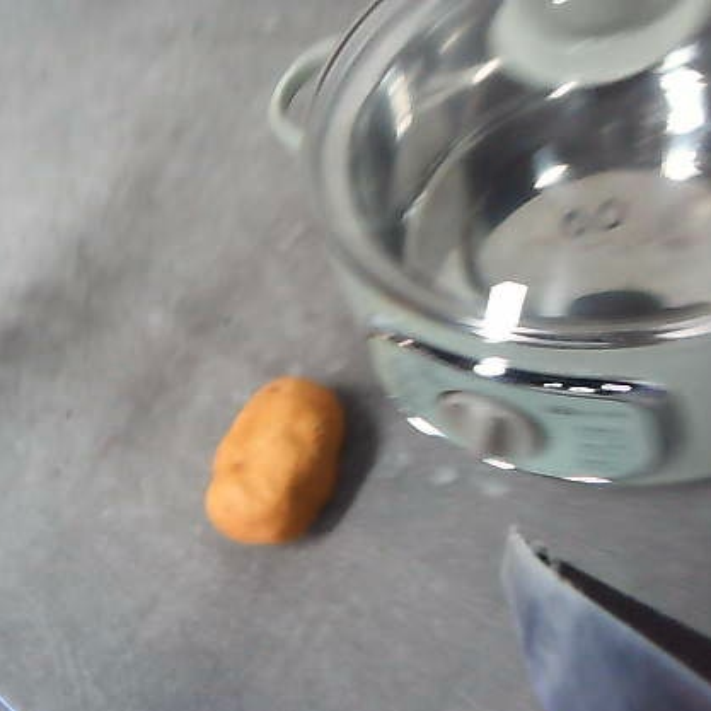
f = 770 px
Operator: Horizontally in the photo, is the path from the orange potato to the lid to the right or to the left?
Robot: right
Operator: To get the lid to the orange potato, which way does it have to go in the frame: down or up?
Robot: down
